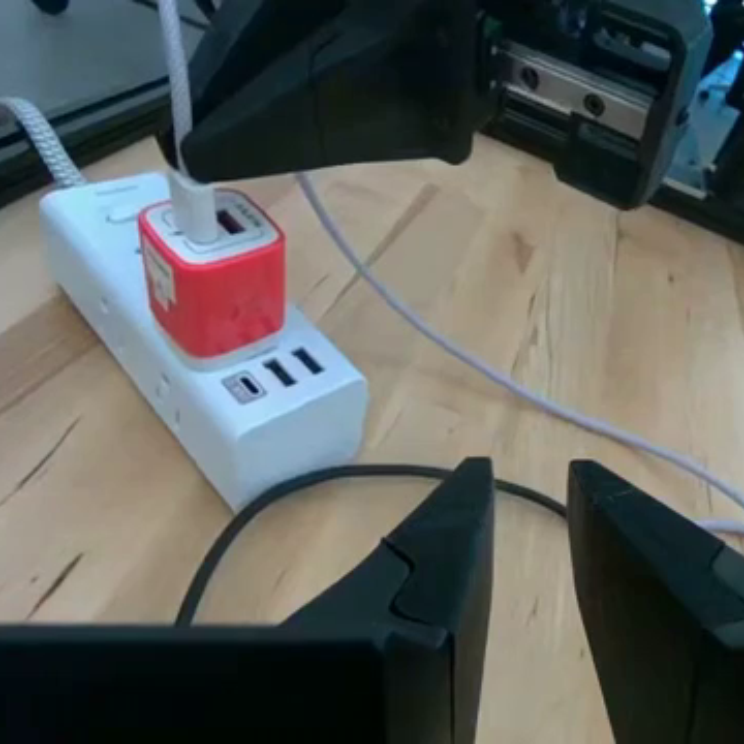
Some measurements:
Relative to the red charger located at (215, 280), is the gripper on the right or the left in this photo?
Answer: right
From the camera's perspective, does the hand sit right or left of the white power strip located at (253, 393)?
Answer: right
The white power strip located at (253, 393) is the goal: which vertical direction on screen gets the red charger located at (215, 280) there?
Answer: down
